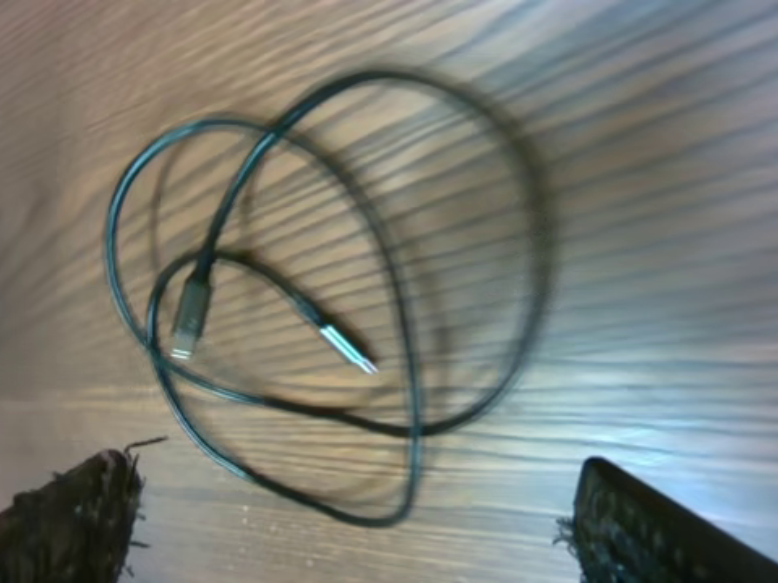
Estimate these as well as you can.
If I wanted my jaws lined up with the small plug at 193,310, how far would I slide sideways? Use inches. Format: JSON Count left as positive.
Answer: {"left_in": 3.1}
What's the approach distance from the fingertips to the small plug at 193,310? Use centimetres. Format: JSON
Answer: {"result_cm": 14.5}
